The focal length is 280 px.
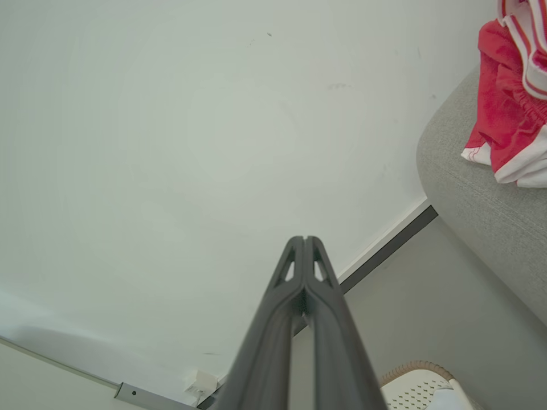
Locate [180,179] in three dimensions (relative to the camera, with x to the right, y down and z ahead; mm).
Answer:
(-218, -60, 699)

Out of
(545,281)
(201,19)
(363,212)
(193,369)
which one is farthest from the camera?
(193,369)

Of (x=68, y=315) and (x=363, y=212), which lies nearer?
(x=363, y=212)

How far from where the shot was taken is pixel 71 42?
1.924 feet

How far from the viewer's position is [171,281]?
2.746 ft

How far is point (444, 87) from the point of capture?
576mm

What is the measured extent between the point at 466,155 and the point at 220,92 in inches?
19.41

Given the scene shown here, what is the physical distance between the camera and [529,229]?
19.6cm

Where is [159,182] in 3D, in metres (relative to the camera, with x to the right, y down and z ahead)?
(-0.267, -0.052, 0.705)

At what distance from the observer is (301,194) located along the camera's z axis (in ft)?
2.297

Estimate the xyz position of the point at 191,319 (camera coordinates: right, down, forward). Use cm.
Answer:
(-26.2, 37.0, 90.6)

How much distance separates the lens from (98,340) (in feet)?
3.159

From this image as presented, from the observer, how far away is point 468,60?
549 mm

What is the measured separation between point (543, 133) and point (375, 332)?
62.7cm

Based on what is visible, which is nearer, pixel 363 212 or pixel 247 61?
pixel 247 61

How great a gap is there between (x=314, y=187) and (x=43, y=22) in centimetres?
61.6

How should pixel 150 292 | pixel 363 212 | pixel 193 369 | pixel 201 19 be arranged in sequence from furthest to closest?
pixel 193 369
pixel 150 292
pixel 363 212
pixel 201 19

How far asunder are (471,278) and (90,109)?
2.883ft

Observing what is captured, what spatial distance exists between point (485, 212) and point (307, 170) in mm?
451

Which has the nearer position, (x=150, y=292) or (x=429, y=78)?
(x=429, y=78)

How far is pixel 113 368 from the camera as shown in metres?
1.027

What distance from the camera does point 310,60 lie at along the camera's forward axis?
1.883ft

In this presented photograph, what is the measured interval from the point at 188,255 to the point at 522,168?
758 millimetres
